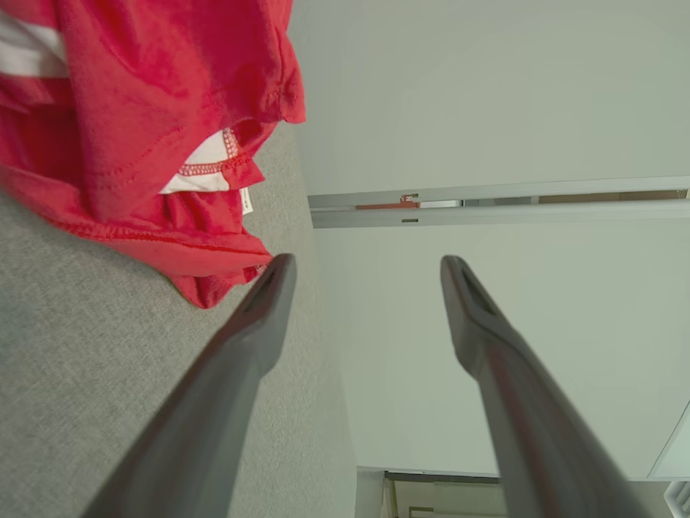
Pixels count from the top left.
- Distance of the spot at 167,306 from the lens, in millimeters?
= 185
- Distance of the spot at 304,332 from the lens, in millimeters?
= 371
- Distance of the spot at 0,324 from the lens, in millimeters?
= 115
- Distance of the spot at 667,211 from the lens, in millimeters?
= 658
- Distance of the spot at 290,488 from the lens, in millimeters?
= 329
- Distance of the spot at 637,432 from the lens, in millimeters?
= 945
